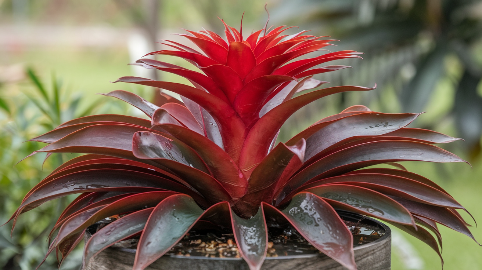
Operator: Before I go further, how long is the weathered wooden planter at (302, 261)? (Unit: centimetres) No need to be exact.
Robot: 36
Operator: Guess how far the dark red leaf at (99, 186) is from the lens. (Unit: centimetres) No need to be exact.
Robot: 85
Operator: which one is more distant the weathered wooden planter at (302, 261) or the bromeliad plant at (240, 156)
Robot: bromeliad plant
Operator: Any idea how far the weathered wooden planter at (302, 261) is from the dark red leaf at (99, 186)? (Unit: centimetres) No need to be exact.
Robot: 29
